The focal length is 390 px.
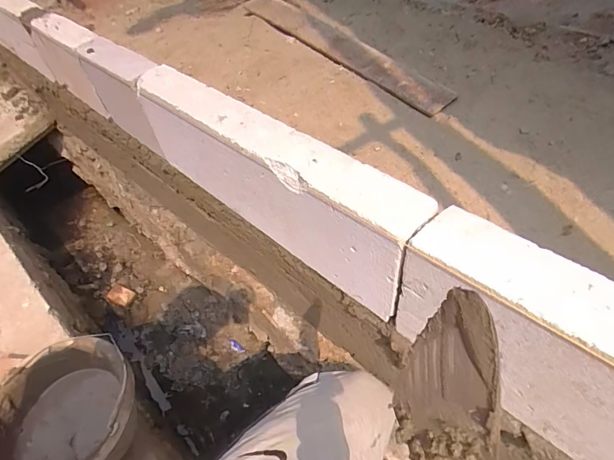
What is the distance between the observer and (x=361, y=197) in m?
0.46

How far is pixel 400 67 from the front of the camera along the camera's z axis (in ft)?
3.38

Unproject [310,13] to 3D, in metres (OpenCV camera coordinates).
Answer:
(0.011, -0.781, 1.396)

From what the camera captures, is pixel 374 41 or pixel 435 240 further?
pixel 374 41

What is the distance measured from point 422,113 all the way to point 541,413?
68.8 cm

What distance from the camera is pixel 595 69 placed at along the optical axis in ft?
3.41

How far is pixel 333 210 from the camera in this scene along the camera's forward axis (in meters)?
0.48

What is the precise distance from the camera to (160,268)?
1.58 m

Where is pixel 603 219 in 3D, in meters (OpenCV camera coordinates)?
(0.517, -0.018, 0.686)

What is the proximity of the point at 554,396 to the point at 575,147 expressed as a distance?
0.62 m

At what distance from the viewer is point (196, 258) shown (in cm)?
100.2

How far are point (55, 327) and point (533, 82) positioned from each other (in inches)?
51.93

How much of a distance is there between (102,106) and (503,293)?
1.08 metres

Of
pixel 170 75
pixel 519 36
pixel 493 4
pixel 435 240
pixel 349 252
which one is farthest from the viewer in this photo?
pixel 493 4

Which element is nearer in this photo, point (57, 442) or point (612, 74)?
point (57, 442)

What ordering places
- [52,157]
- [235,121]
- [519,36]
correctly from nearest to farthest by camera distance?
[235,121], [519,36], [52,157]

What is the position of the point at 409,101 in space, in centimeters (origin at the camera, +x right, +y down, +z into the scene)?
(25.0, -31.5, 95.3)

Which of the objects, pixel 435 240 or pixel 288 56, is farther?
pixel 288 56

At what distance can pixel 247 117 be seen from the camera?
59.1 centimetres

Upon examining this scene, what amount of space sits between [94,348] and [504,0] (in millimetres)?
1709

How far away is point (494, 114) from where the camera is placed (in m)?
0.89

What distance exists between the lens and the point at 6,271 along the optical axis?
1.08 metres

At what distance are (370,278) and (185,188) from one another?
0.54 m
